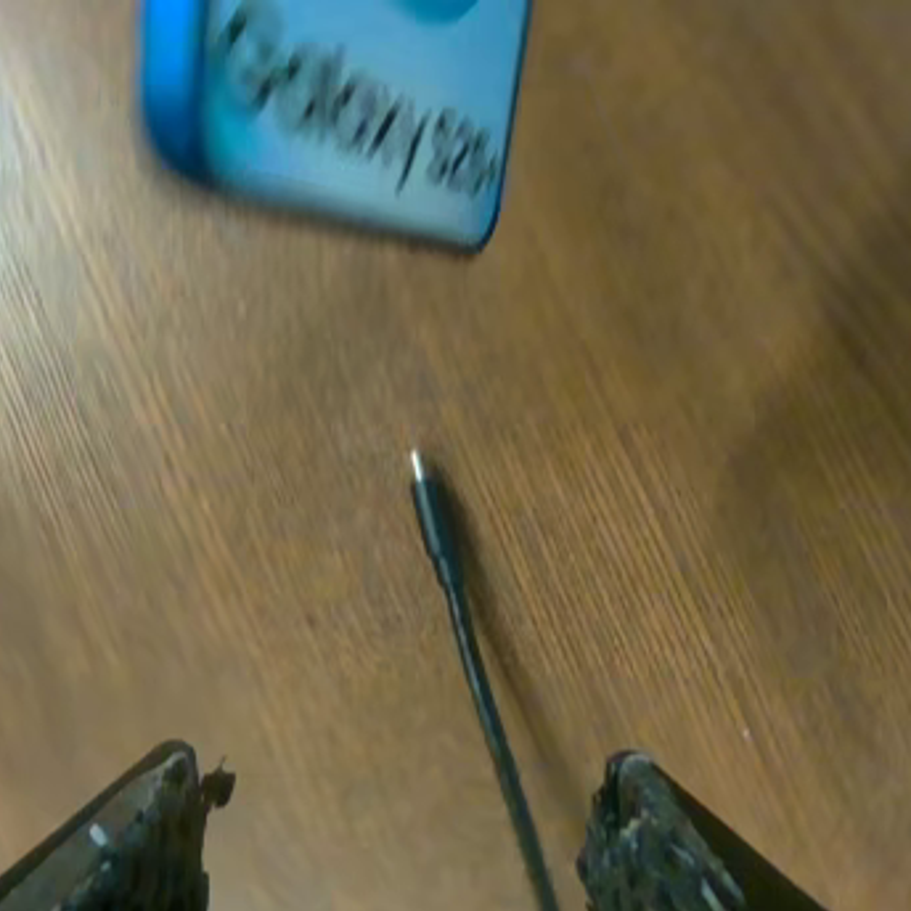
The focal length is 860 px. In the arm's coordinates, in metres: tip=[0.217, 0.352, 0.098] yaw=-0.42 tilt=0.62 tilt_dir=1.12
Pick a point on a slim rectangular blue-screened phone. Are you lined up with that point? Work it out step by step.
Slim rectangular blue-screened phone: at (329, 104)
Where the gripper would land if lowered straight down: (397, 711)
Gap right in the picture: about -0.009 m
Gap up in the picture: about 0.074 m
Picture right, in the arm's axes = (cos(yaw), sin(yaw)) = (cos(-0.42), sin(-0.42)) = (0.913, -0.408)
Picture up, in the arm's axes = (-sin(yaw), cos(yaw)) = (0.408, 0.913)
Move = gap right * picture right + gap up * picture up = -0.009 * (0.913, -0.408) + 0.074 * (0.408, 0.913) = (0.022, 0.071) m
Target = tip + move = (0.217, 0.352) + (0.022, 0.071) = (0.239, 0.423) m
Distance to move = sqrt(0.022^2 + 0.071^2) = 0.074 m
Lined up (within 0.02 m)? 0.074 >= 0.02, so no
